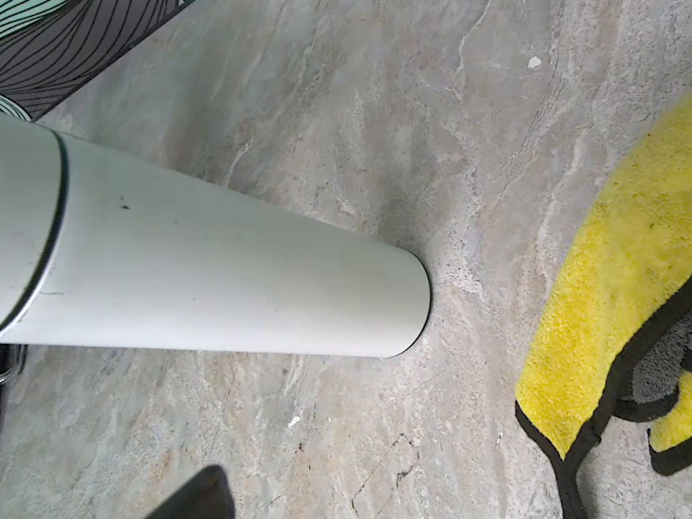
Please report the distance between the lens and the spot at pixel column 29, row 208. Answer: 16.6 cm
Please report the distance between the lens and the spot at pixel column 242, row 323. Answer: 22.5 cm
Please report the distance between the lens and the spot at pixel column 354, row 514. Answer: 32.1 cm
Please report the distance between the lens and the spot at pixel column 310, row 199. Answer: 39.7 cm
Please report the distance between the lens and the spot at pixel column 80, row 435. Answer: 54.3 cm
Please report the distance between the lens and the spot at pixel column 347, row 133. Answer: 38.3 cm
